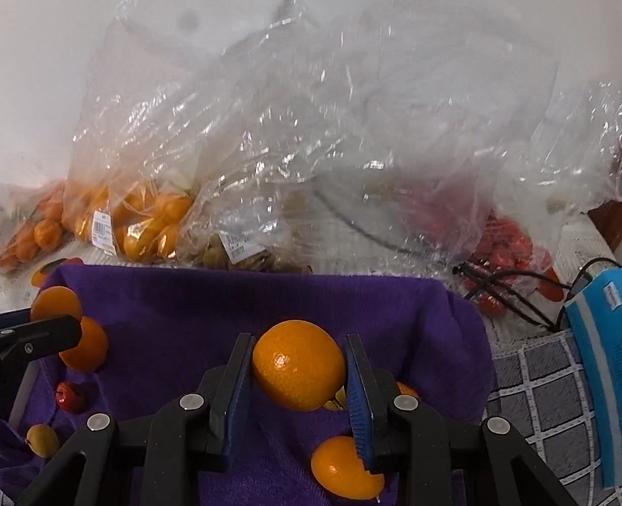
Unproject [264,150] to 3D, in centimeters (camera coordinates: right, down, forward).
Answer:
(-3.1, -6.8, 20.0)

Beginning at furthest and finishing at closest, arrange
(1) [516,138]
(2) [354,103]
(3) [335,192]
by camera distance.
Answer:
(3) [335,192] > (2) [354,103] > (1) [516,138]

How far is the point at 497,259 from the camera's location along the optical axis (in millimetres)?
217

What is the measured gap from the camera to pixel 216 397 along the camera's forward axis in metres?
0.077

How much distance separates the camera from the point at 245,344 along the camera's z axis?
0.346ft

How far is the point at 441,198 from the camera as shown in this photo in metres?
0.169

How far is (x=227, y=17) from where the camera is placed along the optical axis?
21.9 centimetres

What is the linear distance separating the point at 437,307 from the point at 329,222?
99 millimetres

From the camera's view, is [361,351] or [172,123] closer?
[361,351]

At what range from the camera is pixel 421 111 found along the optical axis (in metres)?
0.149

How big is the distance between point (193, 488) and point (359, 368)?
6.1 cm

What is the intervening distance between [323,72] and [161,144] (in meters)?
0.157

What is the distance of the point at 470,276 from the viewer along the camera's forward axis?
214mm

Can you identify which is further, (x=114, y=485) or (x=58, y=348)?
(x=58, y=348)

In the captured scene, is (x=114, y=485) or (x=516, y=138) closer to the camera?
(x=114, y=485)

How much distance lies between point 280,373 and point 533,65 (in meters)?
0.348

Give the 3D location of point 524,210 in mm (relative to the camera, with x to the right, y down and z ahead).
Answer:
(198, -41, 240)

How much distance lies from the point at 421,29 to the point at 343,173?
0.608 ft

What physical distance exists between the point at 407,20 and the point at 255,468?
36.2 cm

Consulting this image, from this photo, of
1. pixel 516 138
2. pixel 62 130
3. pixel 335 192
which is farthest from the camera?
pixel 62 130

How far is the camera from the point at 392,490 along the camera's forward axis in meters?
0.134

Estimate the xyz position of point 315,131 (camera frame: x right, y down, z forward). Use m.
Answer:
(0.003, -0.073, 0.179)

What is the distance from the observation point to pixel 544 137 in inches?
8.72
